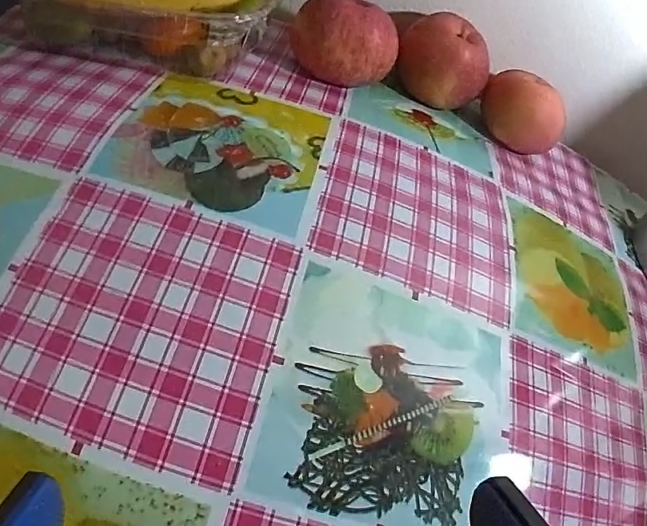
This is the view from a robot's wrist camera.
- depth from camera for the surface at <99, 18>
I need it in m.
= 0.268
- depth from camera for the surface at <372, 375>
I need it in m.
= 0.213
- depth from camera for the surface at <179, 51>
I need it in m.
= 0.293
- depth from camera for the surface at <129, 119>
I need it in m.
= 0.258
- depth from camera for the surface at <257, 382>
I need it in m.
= 0.193
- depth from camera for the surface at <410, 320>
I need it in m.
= 0.237
